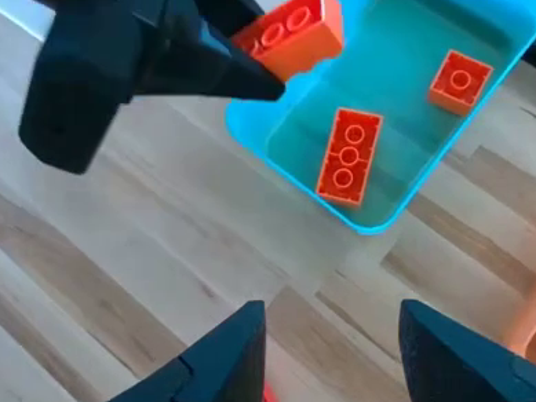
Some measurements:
In the left-right direction, the teal bin at (x=404, y=26) is displaced from the claw by seventy-two millimetres right.
Seen from the hand camera, aiming at the teal bin at (x=404, y=26) calls for a shift up.
The along-axis distance from the fingertips to the teal bin at (x=404, y=26) works out to two hundred eighty-two millimetres.
